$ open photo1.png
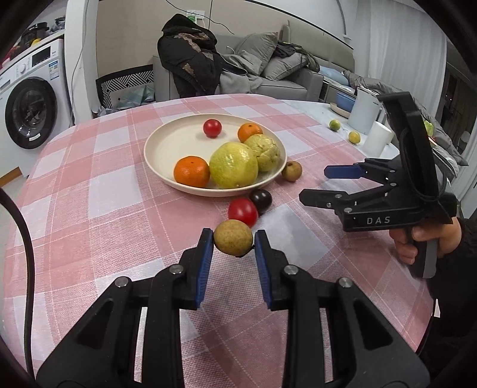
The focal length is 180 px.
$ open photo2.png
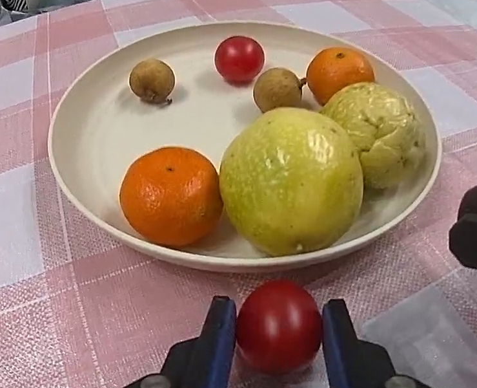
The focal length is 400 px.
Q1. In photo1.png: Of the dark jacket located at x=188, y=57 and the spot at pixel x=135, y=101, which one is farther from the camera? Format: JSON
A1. {"estimate": "spot at pixel x=135, y=101"}

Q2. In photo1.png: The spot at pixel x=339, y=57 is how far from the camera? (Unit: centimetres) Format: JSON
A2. {"estimate_cm": 204.2}

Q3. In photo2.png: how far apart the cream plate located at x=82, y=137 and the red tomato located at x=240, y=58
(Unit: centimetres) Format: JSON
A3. {"estimate_cm": 10.3}

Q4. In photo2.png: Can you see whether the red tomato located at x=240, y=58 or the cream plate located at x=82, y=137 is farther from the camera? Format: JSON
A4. {"estimate": "red tomato"}

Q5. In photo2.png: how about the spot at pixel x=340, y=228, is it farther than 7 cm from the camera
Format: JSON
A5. {"estimate": true}

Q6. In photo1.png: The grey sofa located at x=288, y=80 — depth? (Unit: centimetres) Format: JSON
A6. {"estimate_cm": 141.9}

